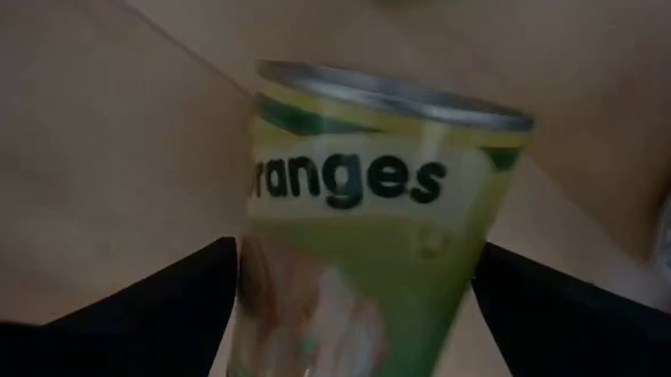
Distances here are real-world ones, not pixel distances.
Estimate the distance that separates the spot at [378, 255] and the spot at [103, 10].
11.1cm.
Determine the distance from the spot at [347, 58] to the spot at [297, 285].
8.1cm.
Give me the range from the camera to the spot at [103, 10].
11.2cm.
